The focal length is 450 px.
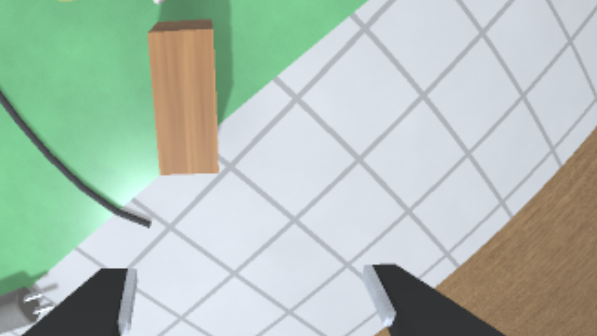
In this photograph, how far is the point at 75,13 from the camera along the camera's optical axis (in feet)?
0.707

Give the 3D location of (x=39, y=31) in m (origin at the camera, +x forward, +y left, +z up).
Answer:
(0.215, 0.141, 0.079)

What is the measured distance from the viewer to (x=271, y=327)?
334mm

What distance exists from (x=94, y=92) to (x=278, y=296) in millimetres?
192

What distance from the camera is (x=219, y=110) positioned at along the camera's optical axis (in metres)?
0.256

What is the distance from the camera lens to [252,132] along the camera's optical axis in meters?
0.265

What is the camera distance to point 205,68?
0.652 feet

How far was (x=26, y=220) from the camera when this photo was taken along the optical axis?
0.259 m

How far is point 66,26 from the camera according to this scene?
8.55 inches

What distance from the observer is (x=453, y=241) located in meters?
0.330

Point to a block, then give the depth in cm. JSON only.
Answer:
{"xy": [185, 95], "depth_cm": 20.2}

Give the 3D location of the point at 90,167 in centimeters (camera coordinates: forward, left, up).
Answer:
(25.4, 12.6, 0.1)
